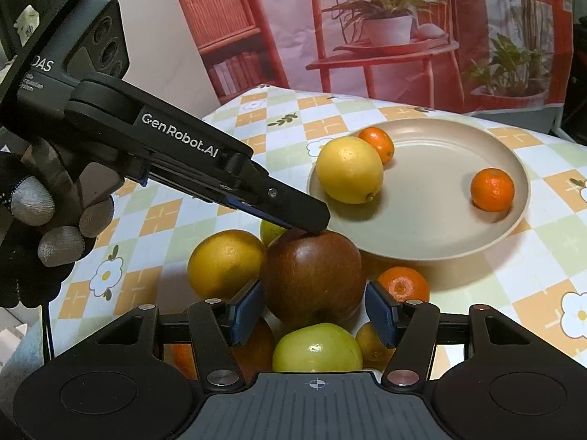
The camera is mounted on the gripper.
- If someone denied that the large lemon at x=349, y=165 is nearer the camera than the green apple at x=324, y=346, would they be right or wrong?
A: wrong
B: right
- B: right
- Which of the large lemon at x=349, y=165 or the brown fruit at x=312, y=278 could a straight wire from the camera reach using the shorter length?
A: the brown fruit
B: the large lemon
- A: the brown fruit
